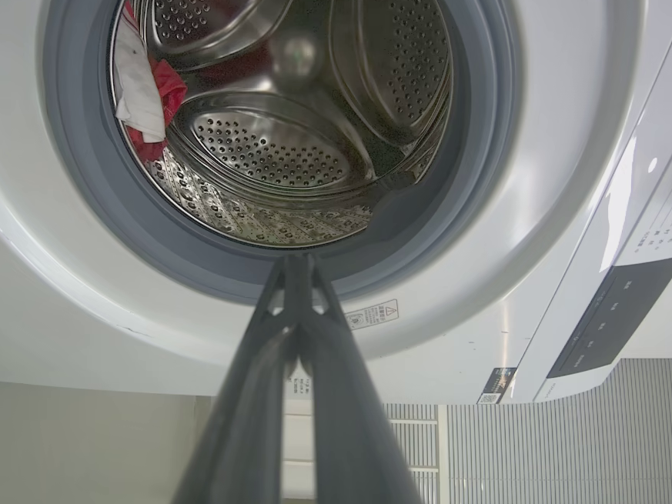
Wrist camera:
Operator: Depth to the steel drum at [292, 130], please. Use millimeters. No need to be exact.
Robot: 679mm
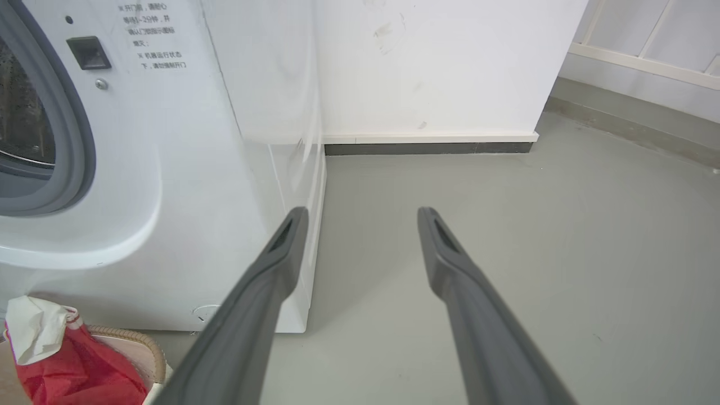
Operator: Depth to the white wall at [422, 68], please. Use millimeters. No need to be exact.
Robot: 743mm
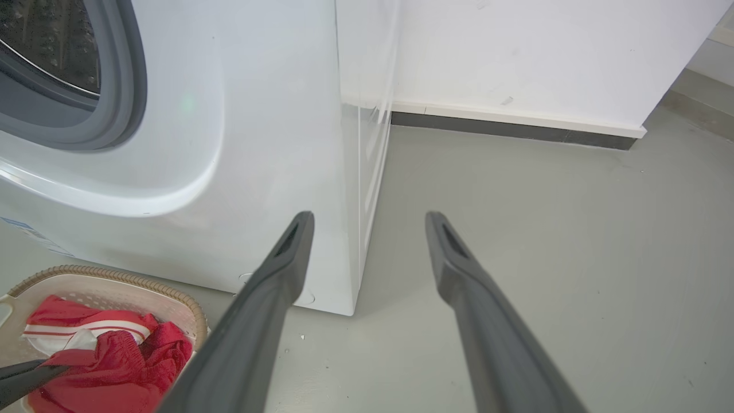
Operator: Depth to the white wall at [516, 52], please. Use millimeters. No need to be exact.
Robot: 645mm
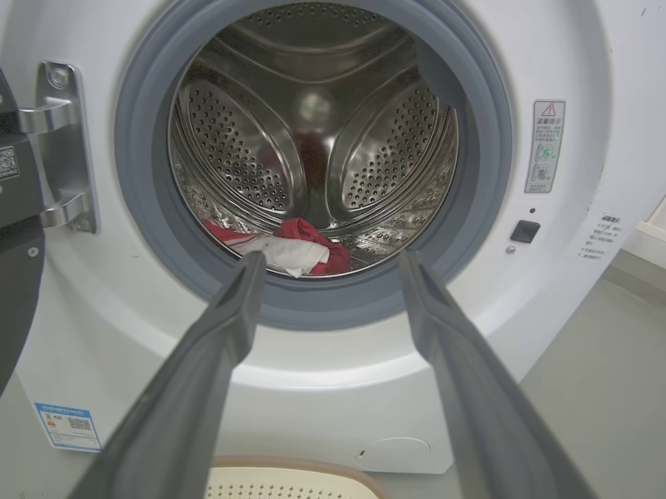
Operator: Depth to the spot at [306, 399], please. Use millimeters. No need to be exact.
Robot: 426mm
